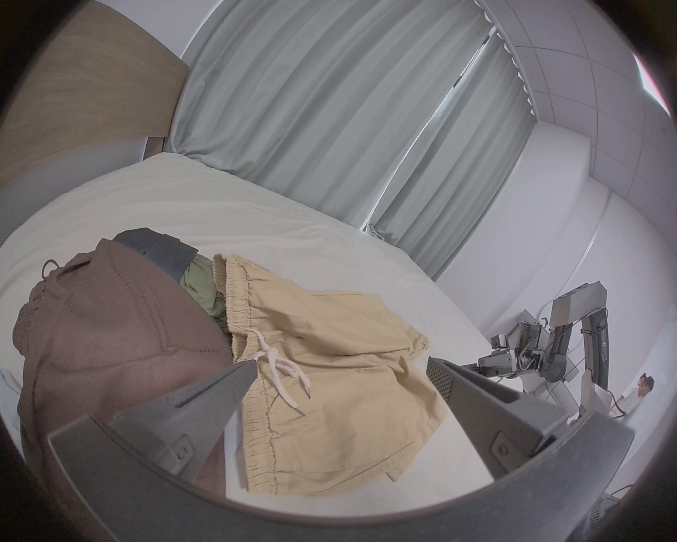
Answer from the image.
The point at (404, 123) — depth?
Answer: about 99.3 cm
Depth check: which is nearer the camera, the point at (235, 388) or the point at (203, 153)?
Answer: the point at (235, 388)
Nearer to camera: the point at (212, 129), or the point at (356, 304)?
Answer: the point at (356, 304)
